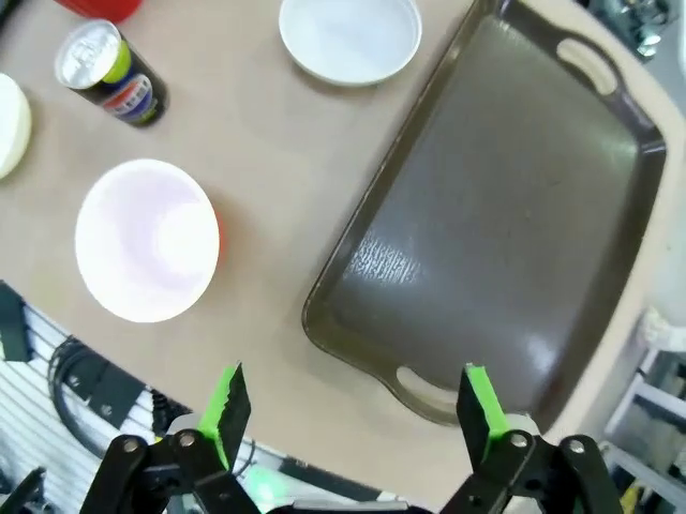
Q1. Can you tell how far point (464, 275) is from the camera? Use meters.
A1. The depth is 0.341 meters.

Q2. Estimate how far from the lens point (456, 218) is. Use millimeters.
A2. Somewhere near 334 millimeters.

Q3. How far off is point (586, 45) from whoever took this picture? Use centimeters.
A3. Somewhere near 30.4 centimeters.

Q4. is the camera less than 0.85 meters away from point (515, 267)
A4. Yes

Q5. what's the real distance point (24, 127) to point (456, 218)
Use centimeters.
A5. The distance is about 42.2 centimeters.

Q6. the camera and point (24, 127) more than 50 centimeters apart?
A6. No

